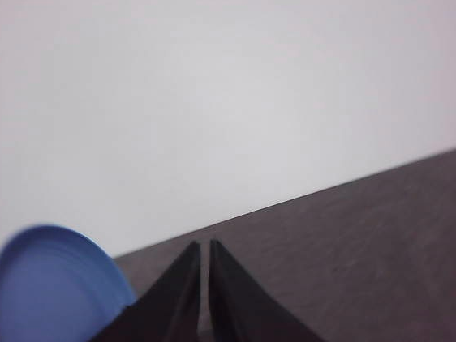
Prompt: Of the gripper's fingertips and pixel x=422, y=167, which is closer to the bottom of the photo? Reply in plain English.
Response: The gripper's fingertips are nearer the bottom of the photo than pixel x=422, y=167.

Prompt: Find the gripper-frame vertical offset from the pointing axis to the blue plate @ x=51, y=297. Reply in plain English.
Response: It's 18.6 centimeters down in the gripper's frame.

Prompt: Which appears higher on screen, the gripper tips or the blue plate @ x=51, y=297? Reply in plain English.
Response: The gripper tips are higher in the image.

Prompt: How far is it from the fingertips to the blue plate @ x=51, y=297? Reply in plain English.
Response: 30.9 centimeters away.

